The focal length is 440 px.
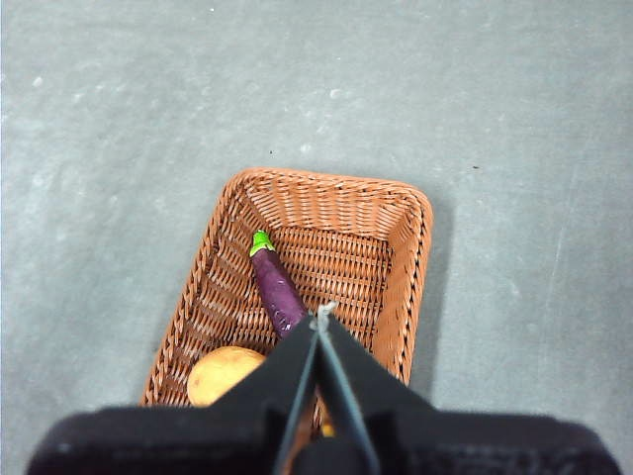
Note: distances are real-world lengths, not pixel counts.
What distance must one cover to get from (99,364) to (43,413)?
6.2 centimetres

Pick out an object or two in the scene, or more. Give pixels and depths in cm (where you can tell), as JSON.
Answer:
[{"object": "eggplant", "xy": [275, 287], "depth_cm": 37.9}, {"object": "basket", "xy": [301, 285]}, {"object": "potato", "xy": [223, 372], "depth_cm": 33.2}]

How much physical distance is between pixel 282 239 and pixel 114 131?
0.904 feet

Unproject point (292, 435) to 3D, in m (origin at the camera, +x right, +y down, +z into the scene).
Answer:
(-0.006, 0.036, 0.080)

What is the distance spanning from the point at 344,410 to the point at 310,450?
0.46 inches

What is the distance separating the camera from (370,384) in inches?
3.43

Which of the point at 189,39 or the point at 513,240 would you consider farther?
the point at 189,39

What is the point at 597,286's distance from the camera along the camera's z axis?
39.2 cm

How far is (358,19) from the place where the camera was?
0.587 metres

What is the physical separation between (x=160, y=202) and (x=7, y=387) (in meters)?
0.229

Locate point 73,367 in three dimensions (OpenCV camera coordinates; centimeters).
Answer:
(-23.7, 12.4, 42.3)

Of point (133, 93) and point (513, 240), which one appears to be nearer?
point (513, 240)

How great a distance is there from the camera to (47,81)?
0.609m

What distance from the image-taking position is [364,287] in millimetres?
413

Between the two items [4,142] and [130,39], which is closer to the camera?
[4,142]

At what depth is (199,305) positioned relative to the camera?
0.376m

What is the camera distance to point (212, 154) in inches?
20.33

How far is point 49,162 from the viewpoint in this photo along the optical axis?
542 millimetres
